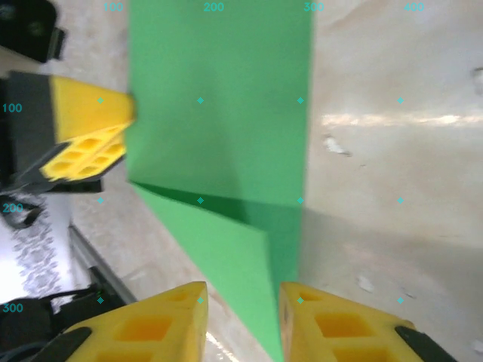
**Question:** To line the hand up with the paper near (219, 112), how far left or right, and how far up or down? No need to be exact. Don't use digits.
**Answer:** One centimetre left, four centimetres up.

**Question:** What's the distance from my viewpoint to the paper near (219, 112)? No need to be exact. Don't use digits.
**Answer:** Sixteen centimetres.

